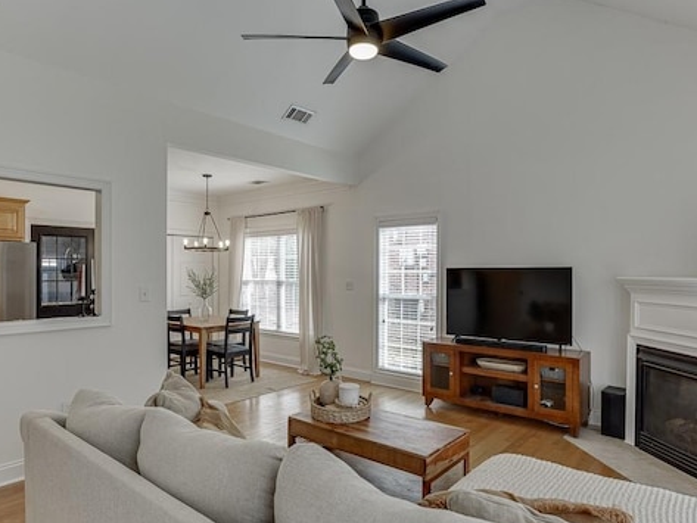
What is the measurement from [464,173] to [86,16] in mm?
3715

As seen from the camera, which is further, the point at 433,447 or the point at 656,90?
the point at 656,90

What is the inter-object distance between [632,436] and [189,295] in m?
6.35

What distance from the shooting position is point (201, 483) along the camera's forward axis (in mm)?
1243

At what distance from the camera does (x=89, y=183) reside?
343 centimetres

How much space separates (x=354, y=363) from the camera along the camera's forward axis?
611cm

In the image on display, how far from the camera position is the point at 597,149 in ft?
14.2

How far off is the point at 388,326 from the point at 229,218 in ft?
11.5

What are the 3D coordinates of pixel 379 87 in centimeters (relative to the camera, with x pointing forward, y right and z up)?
(505, 33, 185)

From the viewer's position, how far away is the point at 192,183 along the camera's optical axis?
22.3 feet

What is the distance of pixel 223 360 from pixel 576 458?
4124mm

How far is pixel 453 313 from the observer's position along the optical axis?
16.0 feet

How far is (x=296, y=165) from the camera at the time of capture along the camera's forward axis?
16.9ft

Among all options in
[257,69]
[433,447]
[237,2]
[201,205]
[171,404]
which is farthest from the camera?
[201,205]

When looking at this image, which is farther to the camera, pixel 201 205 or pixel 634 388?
pixel 201 205

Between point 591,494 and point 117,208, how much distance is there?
3512 millimetres

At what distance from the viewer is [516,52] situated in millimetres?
4813

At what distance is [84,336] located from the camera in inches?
134

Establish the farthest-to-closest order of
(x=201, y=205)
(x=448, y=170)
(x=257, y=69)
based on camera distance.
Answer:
1. (x=201, y=205)
2. (x=448, y=170)
3. (x=257, y=69)

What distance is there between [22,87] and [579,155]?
453 cm

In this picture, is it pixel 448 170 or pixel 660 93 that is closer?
pixel 660 93

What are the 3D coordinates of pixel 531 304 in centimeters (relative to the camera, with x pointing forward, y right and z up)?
(442, 170, -40)

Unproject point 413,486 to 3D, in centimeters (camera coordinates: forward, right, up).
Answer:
(306, 42, -149)
